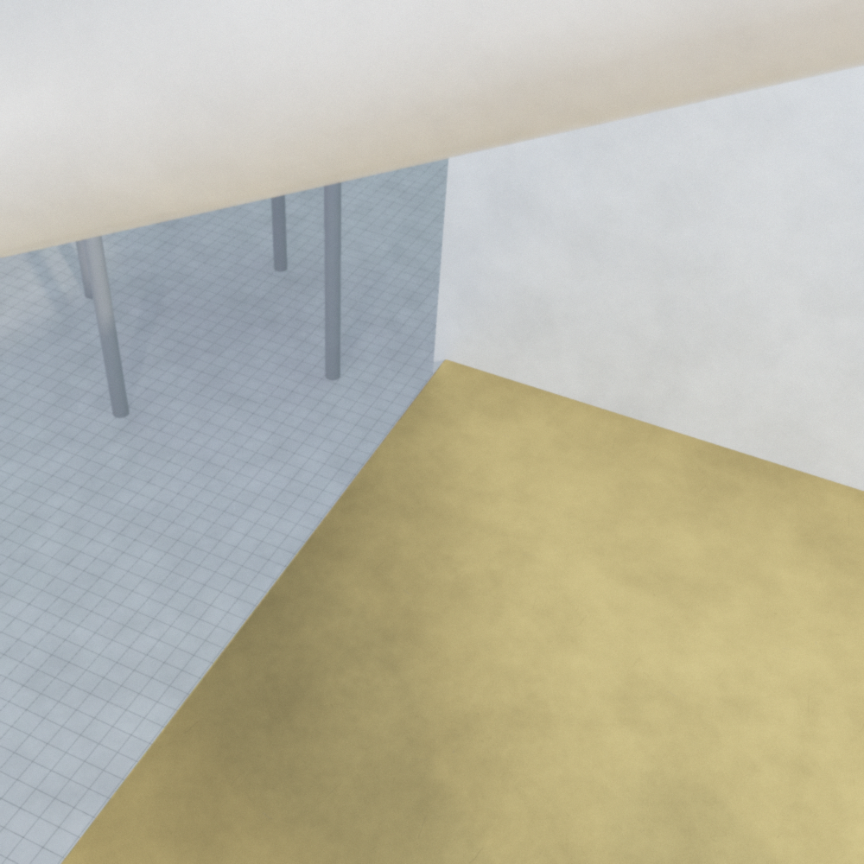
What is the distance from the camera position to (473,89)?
181 millimetres

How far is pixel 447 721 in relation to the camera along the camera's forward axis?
69.7 cm

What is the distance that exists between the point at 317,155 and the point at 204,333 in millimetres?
1921

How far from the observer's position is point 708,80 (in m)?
0.172

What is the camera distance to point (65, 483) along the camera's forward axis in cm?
175.0

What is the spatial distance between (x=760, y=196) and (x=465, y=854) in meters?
0.487

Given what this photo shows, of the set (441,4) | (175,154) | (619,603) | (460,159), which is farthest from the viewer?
(460,159)

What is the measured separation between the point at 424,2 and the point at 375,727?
1.894 feet

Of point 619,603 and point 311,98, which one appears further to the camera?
point 619,603

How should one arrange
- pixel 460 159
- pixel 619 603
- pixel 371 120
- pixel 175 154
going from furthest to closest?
pixel 460 159, pixel 619 603, pixel 175 154, pixel 371 120

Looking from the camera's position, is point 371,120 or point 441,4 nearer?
point 441,4

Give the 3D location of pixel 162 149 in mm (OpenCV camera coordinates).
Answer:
(-53, -56, 215)

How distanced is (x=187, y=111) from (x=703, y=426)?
2.503 feet

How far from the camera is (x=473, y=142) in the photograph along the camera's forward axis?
0.199 m

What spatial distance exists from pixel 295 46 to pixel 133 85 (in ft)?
0.127

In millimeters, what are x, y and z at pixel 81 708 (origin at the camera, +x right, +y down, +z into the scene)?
(-459, 363, 1433)

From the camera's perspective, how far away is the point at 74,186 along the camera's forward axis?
0.763ft

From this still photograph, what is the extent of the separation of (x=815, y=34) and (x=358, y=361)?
6.215ft

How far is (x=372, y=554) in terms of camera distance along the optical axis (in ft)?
2.633

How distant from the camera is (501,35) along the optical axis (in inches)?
6.75

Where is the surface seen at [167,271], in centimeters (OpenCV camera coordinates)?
(-54.1, -32.8, 223.5)

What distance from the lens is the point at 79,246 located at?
2069 millimetres

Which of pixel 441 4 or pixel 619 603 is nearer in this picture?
pixel 441 4
